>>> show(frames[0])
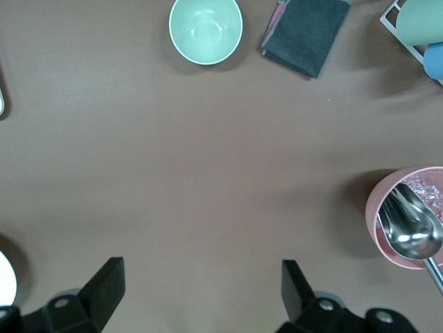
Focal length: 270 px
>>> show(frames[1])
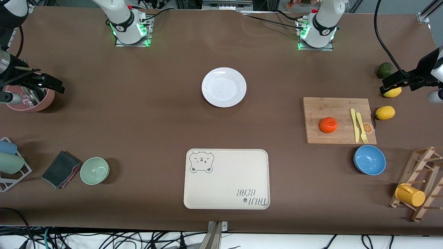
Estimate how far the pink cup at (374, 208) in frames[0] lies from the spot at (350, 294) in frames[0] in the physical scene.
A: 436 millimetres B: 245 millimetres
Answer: B: 245 millimetres
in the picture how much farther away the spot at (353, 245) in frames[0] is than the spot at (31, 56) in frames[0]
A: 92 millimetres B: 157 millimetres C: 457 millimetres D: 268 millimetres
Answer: A: 92 millimetres
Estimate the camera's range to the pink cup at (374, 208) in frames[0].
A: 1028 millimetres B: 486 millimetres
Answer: B: 486 millimetres
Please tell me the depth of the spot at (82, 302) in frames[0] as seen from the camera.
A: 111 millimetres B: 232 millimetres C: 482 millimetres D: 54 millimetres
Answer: A: 111 millimetres
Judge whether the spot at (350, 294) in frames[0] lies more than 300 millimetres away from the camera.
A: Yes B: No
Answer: A: Yes
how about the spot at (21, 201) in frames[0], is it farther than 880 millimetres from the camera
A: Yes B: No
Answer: B: No
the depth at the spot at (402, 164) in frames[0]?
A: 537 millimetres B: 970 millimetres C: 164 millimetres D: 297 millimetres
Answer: A: 537 millimetres
